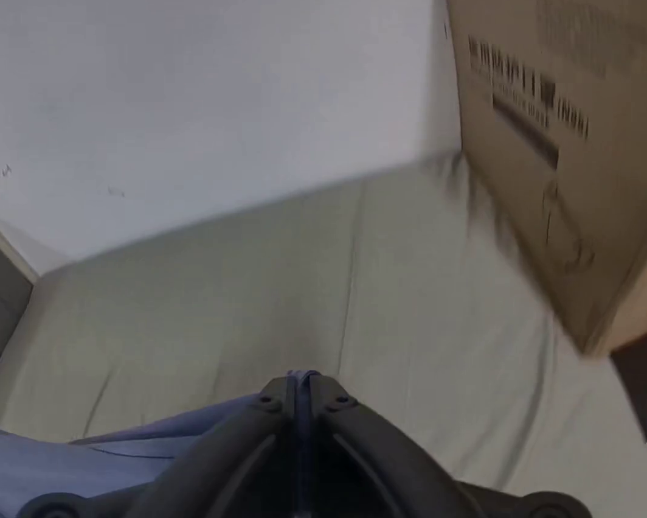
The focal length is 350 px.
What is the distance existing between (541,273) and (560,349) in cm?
14.2

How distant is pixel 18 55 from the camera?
51.1 cm

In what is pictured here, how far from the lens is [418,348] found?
1.667 feet

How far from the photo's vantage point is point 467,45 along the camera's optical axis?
22.14 inches

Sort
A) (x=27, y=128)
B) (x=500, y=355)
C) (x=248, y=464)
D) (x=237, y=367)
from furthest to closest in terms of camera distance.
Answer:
(x=27, y=128), (x=237, y=367), (x=500, y=355), (x=248, y=464)

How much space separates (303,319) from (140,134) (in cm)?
59.3

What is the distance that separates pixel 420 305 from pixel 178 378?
446 millimetres

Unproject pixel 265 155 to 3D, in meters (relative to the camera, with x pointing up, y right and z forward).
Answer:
(0.251, -0.140, 0.805)

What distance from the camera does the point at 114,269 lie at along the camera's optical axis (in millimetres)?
872

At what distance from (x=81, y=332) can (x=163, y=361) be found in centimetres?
32.6

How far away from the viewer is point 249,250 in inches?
30.12

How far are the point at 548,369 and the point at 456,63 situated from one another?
0.642 m

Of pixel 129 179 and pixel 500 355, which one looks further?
pixel 129 179

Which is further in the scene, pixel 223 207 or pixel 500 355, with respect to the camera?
pixel 223 207

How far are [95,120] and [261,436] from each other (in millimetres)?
898

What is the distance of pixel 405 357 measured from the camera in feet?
1.656

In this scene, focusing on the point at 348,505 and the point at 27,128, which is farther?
the point at 27,128

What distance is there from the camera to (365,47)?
64.5cm

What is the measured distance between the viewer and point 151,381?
0.581 m

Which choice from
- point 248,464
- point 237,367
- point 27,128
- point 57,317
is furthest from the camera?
point 57,317

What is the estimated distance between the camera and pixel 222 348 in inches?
23.61

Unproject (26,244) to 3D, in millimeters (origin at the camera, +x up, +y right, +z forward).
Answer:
(36, -1045, 919)

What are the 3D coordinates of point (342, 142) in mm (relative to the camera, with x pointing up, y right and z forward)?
(279, 48, 796)
